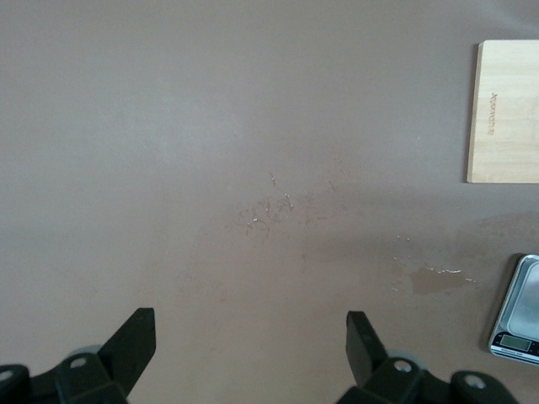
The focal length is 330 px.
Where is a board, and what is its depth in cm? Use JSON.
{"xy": [504, 136], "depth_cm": 56.6}
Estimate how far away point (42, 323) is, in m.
0.650
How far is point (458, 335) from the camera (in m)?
0.631
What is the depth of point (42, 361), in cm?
66.1
